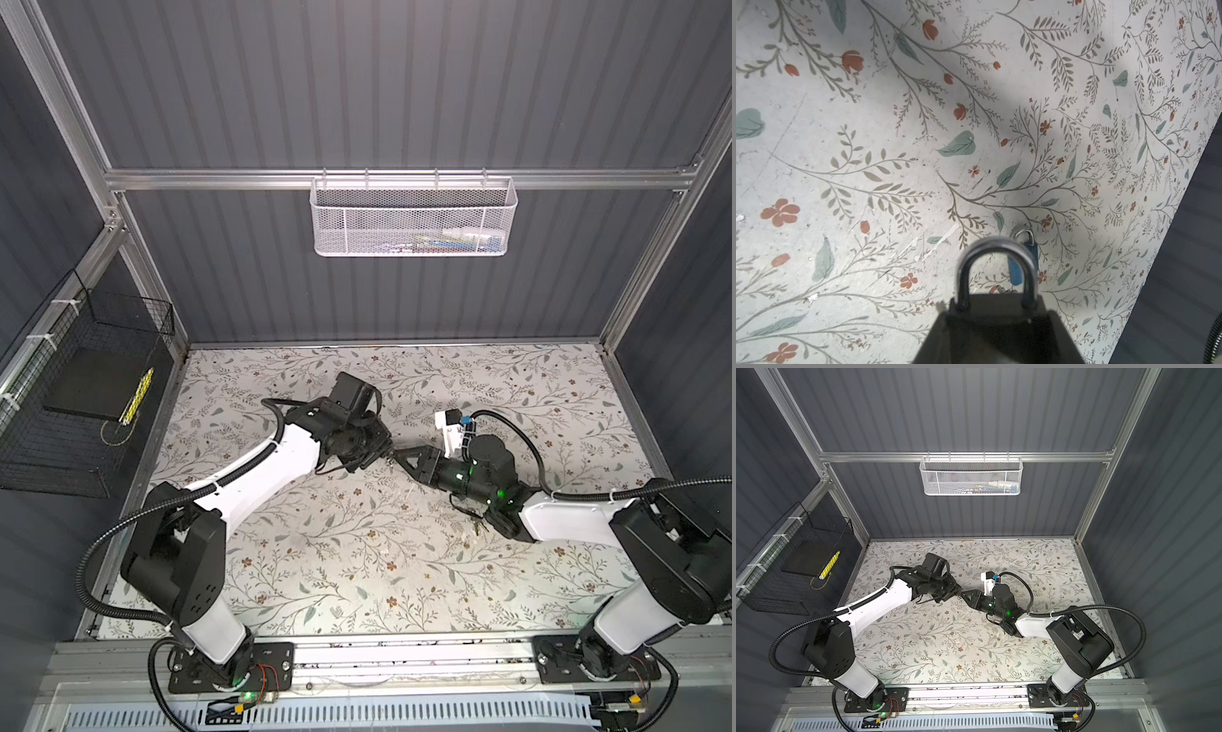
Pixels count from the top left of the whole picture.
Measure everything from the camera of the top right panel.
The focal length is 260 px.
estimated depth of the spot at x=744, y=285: 16.6 centimetres
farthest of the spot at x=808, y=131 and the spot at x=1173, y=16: the spot at x=1173, y=16
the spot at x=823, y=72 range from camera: 15.4 centimetres
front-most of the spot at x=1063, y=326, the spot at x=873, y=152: the spot at x=1063, y=326
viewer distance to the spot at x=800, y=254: 17.7 centimetres
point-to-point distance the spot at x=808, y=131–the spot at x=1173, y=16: 42.9 centimetres
